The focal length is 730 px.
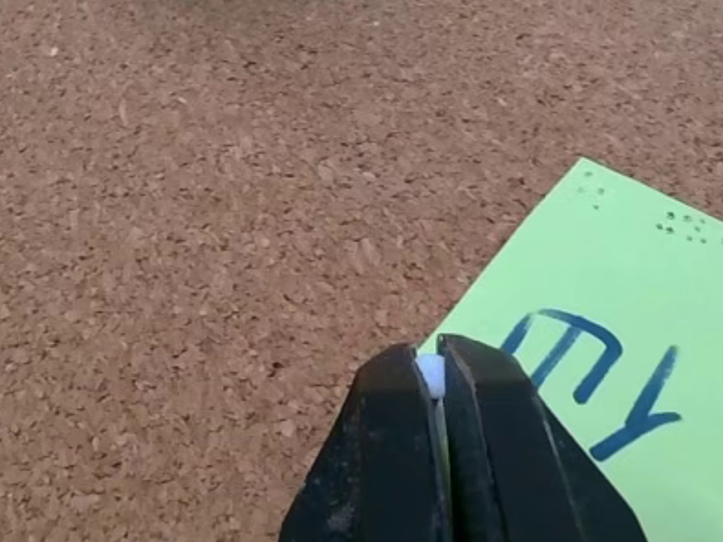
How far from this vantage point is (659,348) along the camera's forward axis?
4.53 inches

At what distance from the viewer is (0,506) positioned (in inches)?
3.94

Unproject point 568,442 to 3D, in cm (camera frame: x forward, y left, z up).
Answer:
(7.5, -2.2, -1.8)

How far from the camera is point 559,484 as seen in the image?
0.068m

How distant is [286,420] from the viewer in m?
0.108

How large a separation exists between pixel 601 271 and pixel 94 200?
0.092 metres

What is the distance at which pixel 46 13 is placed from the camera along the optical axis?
0.169 metres

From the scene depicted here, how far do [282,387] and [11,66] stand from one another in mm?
101

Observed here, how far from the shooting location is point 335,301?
0.395ft

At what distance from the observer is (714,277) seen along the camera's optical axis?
0.123 m

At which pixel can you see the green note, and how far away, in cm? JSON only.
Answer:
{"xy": [645, 401], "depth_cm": 10.9}

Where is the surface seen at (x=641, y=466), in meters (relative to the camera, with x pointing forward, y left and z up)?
(0.103, -0.041, -0.028)

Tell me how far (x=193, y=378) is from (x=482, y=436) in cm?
5.4

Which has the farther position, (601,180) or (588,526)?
(601,180)

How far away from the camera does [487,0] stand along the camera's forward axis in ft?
0.562

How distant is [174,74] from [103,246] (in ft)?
0.157

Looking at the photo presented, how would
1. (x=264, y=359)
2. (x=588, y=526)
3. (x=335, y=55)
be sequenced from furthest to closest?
(x=335, y=55), (x=264, y=359), (x=588, y=526)

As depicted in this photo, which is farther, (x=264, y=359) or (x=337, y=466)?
(x=264, y=359)
